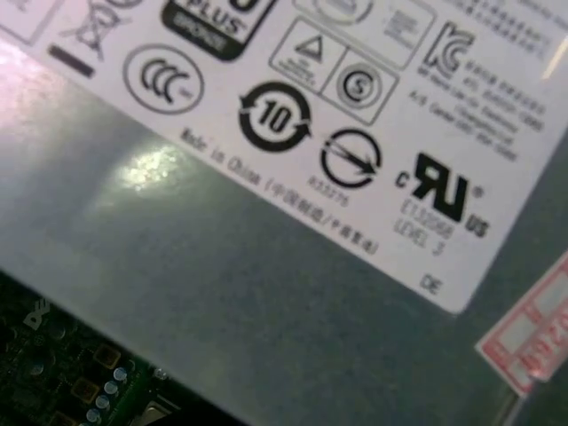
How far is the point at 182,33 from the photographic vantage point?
0.111ft

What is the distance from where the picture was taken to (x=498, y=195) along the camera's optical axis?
0.034 metres

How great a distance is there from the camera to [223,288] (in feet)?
0.108

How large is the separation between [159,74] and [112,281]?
0.066 ft

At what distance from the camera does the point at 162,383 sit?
16.9cm

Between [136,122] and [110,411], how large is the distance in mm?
184

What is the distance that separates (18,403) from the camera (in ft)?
0.548

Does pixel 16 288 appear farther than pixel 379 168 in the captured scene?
Yes

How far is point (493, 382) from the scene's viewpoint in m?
0.034

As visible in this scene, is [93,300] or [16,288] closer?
[93,300]

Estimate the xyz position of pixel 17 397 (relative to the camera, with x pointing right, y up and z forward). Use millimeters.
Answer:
(-128, -86, 167)

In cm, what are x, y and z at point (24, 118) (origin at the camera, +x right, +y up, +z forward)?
(-2.5, 0.9, 3.3)

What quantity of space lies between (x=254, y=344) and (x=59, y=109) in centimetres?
2.9

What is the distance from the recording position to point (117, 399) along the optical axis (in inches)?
6.61

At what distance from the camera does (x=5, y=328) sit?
168mm

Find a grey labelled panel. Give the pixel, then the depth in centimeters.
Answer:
[267, 284], 3.3 centimeters
